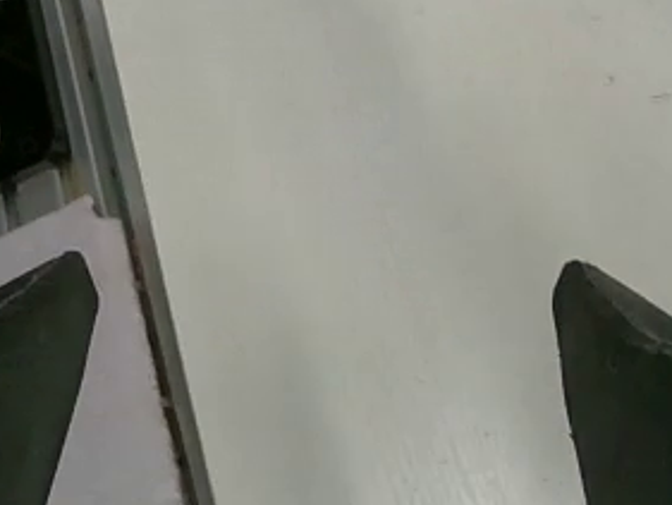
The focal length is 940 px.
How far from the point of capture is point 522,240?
33.4 cm

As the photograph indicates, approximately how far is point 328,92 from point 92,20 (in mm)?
126

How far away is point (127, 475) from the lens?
1.208 ft

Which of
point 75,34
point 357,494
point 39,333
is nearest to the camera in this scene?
point 39,333

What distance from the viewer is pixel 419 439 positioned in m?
0.334

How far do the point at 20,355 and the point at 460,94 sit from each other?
25.6 centimetres

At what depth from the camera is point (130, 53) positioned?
1.339 ft

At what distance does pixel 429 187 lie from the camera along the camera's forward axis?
13.77 inches

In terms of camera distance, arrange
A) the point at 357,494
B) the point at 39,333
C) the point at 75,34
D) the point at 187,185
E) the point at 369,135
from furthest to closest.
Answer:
the point at 75,34
the point at 187,185
the point at 369,135
the point at 357,494
the point at 39,333

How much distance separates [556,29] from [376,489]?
7.06 inches

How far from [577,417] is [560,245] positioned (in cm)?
19.7

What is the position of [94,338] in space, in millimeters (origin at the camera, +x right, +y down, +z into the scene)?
(-97, 34, 384)

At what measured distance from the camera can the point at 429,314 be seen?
1.118 feet

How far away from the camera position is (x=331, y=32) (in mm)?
376

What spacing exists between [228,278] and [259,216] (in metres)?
0.027

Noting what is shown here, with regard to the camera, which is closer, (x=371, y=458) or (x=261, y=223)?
(x=371, y=458)

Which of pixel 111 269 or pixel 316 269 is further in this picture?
pixel 111 269

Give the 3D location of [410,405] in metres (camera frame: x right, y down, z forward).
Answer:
(0.026, 0.054, 0.337)

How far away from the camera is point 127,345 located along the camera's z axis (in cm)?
37.8

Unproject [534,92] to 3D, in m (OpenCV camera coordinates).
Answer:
(0.074, -0.060, 0.342)

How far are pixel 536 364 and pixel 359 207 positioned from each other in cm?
8.9

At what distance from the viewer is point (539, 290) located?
0.329 m
